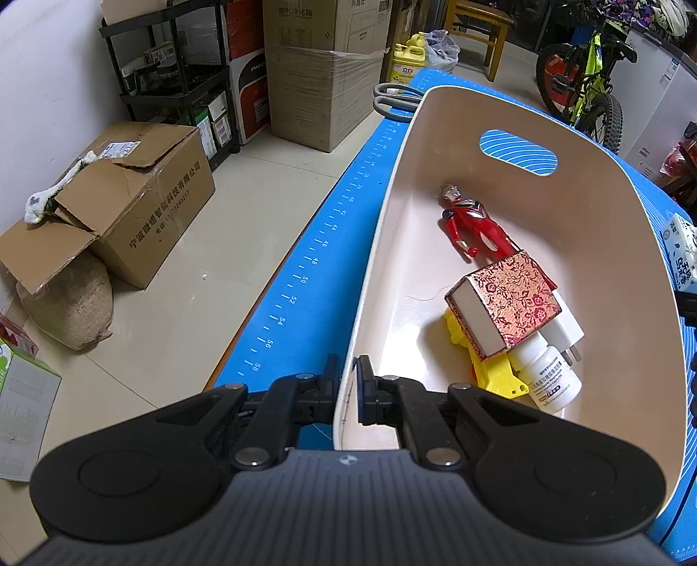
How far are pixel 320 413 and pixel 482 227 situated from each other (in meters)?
0.221

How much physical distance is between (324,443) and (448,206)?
230 mm

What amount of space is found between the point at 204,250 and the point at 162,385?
14.35 inches

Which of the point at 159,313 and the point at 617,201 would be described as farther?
the point at 159,313

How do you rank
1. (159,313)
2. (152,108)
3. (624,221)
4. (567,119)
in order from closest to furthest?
1. (624,221)
2. (159,313)
3. (152,108)
4. (567,119)

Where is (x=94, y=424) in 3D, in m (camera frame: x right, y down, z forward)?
(-0.609, 0.334, 0.539)

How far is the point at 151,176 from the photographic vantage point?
1.998 ft

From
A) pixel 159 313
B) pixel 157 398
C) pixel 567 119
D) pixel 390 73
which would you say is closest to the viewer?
pixel 157 398

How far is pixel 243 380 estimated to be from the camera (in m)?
0.210

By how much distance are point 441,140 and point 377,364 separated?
195 millimetres

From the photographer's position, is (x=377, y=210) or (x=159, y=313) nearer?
(x=377, y=210)

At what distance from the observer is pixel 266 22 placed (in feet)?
2.208

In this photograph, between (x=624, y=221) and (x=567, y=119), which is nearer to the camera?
(x=624, y=221)

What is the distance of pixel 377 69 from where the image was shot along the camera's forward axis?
96.8 cm

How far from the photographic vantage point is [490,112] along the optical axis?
230 mm

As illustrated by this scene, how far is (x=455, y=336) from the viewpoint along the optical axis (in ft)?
0.746

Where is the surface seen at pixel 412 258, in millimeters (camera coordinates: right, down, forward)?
(52, -22, 268)

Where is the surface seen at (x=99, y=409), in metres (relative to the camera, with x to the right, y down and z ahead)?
(-0.596, 0.297, 0.558)

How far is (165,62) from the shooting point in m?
0.652

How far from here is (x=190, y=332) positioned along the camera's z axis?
68.1 centimetres

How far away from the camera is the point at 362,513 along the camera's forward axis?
42 mm

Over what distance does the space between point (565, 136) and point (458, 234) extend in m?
0.141

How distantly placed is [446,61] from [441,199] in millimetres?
1520
